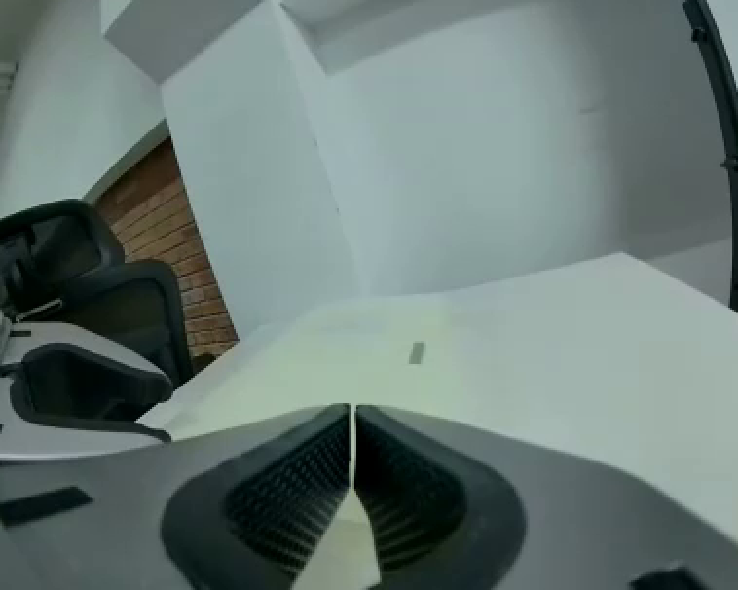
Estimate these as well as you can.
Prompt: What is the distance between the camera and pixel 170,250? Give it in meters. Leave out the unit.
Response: 0.985

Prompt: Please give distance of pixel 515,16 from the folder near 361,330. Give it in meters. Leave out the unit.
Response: 0.741

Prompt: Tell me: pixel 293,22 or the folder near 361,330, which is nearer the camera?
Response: folder near 361,330

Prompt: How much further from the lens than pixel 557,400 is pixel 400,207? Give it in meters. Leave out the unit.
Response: 0.455

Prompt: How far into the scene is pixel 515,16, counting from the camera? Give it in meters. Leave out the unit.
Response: 0.443

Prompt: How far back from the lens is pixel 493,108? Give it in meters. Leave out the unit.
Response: 0.544

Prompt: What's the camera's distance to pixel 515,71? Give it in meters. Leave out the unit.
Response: 0.497

